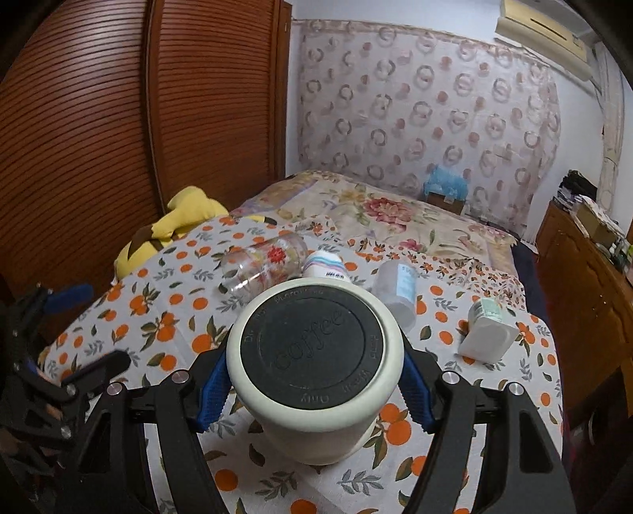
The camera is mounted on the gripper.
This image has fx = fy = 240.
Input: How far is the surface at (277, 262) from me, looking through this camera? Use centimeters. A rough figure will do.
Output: about 29 cm
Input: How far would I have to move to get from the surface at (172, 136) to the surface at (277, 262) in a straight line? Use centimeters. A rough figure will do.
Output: about 78 cm
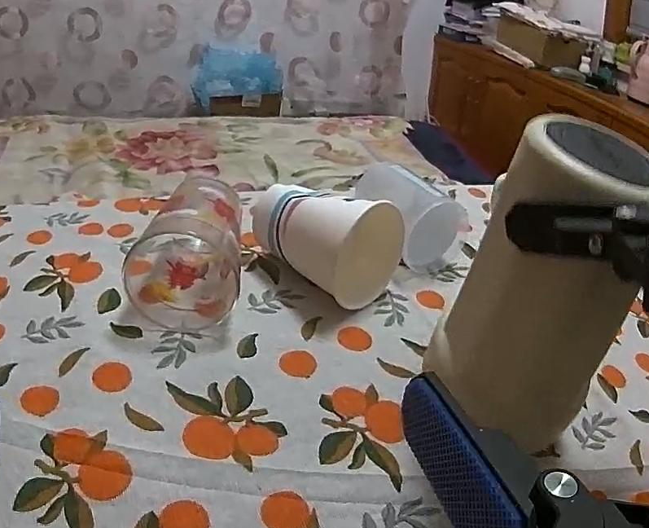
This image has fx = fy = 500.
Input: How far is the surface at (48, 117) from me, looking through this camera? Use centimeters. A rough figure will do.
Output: about 126 cm
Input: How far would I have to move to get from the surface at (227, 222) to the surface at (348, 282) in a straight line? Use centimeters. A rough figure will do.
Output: about 8 cm
